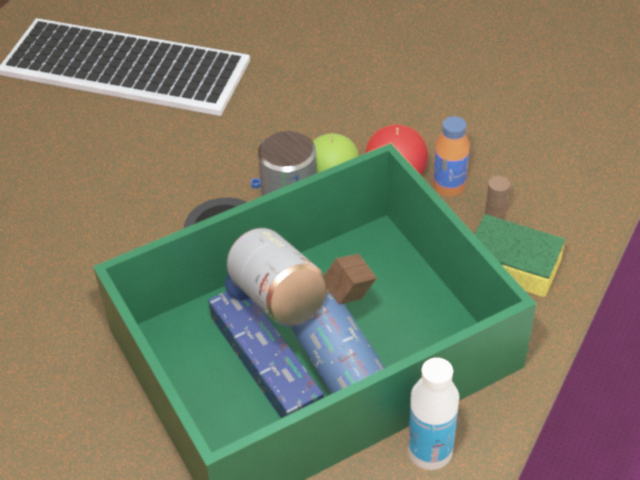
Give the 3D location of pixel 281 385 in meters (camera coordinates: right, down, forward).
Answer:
(-0.043, 0.163, 1.253)

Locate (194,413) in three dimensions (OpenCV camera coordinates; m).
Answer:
(-0.143, 0.198, 1.276)

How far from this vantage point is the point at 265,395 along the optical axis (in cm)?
128.6

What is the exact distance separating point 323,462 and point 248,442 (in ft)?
0.432

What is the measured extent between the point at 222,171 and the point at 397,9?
0.444 metres

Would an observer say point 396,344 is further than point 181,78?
No

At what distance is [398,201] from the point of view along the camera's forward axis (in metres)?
1.423

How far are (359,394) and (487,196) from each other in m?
0.399

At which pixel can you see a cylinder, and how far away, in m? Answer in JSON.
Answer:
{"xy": [497, 197], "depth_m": 1.427}

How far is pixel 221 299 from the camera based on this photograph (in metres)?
1.339

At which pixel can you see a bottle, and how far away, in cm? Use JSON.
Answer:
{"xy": [451, 157], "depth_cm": 144.9}

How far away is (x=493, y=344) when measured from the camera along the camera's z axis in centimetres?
123.3

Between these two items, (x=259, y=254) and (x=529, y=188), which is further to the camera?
(x=529, y=188)

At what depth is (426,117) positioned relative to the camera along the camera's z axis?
1.607m

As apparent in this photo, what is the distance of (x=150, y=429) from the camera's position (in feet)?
4.155

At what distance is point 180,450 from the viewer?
1221mm

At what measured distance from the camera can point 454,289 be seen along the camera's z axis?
137.5cm

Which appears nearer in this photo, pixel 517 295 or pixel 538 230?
pixel 517 295

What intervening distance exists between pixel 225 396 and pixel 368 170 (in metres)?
0.334
